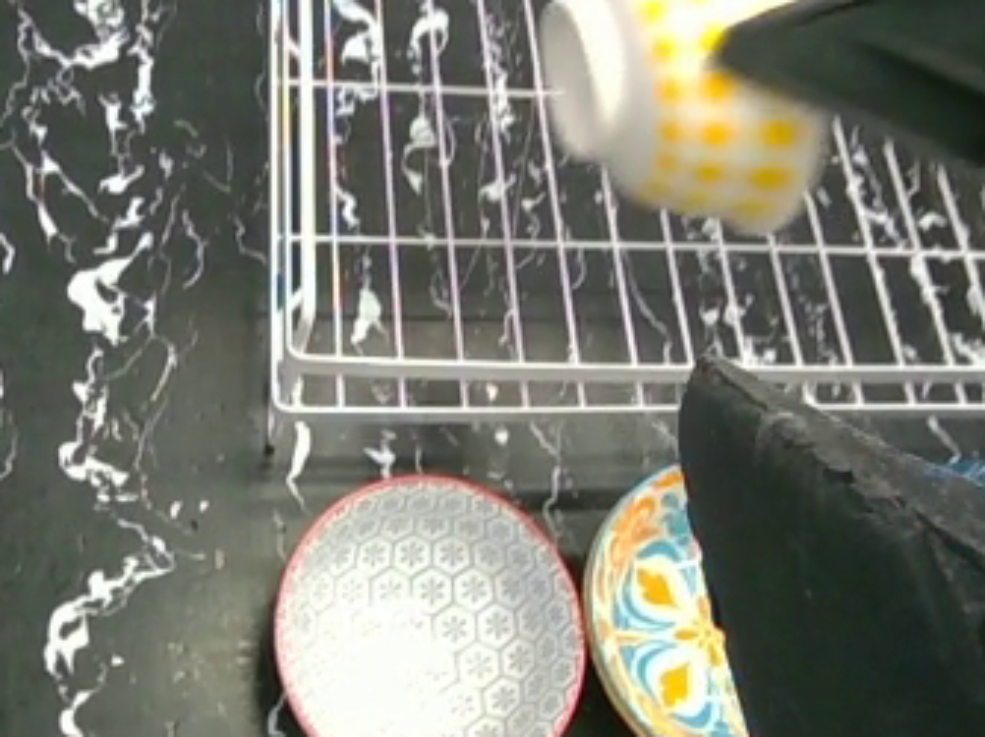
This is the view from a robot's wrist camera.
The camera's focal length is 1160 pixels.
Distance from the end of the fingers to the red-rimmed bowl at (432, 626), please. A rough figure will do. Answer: 34 cm.
